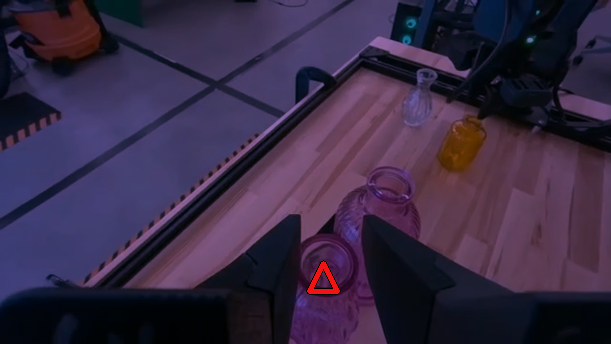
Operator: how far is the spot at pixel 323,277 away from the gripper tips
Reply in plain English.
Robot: It's 7.2 cm.
